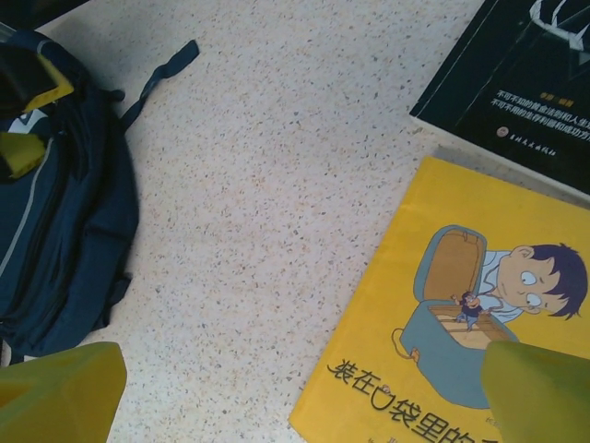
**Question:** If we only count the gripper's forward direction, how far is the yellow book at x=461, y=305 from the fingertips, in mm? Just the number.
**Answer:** 103

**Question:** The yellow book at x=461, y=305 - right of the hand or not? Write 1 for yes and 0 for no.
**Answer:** 1

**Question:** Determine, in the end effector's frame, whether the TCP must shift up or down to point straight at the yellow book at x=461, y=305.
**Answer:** down

